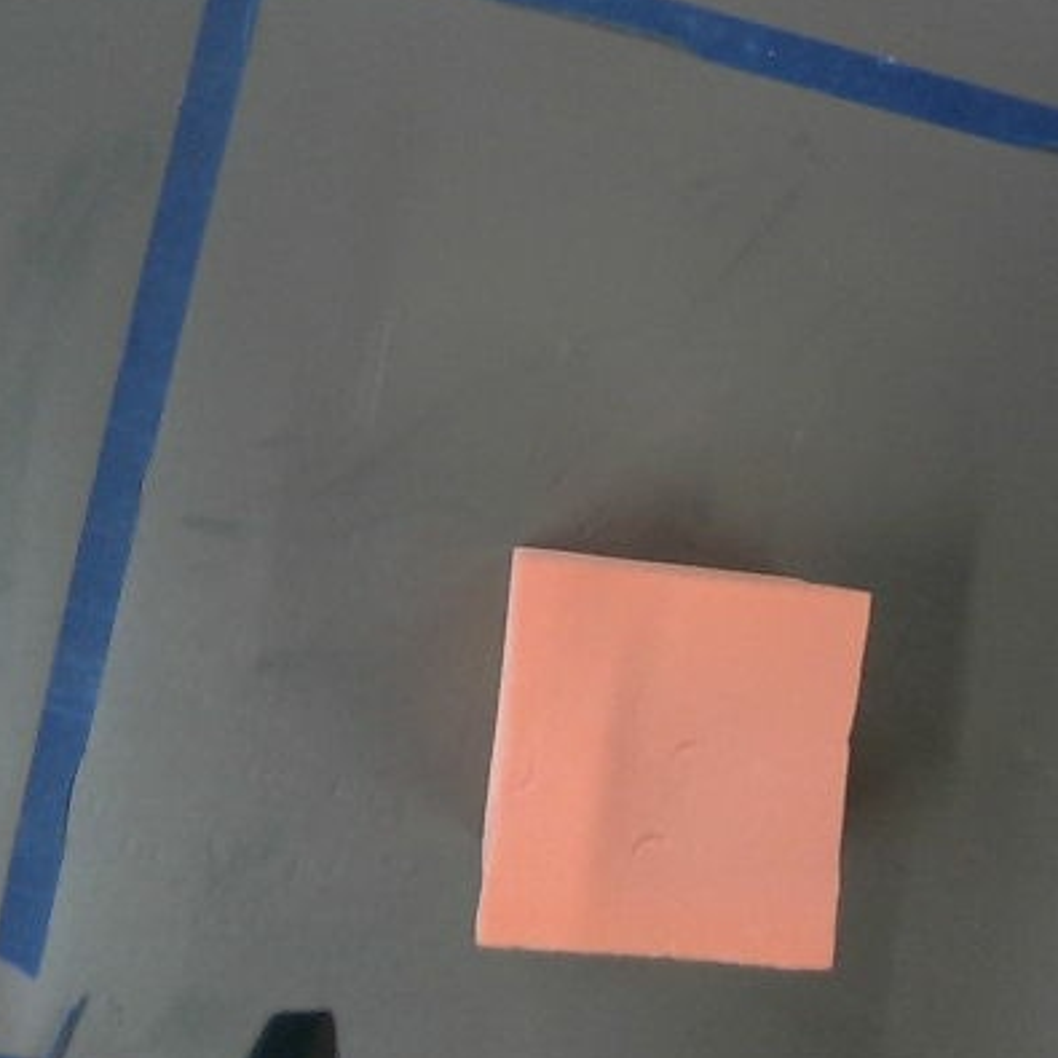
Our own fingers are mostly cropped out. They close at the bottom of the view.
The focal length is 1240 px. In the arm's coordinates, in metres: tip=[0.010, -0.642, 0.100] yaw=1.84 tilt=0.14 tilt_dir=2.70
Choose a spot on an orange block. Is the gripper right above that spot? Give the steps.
Orange block: at (678, 700)
Where the gripper would land: (671, 945)
Offset right in the picture ≈ 0.002 m
Offset up in the picture ≈ 0.040 m
Picture right, in the arm's axes = (cos(yaw), sin(yaw)) = (cos(1.84), sin(1.84)) = (-0.266, 0.964)
Picture up, in the arm's axes = (-sin(yaw), cos(yaw)) = (-0.964, -0.266)
Move = offset right × picture right + offset up × picture up = 0.002 × (-0.266, 0.964) + 0.040 × (-0.964, -0.266) = (-0.039, -0.009) m
Target = tip + move = (0.010, -0.642) + (-0.039, -0.009) = (-0.029, -0.651) m
Distance to move = √((-0.039)² + (-0.009)²) = 0.040 m
Lined up (within 0.02 m)? 0.040 ≥ 0.02, so no
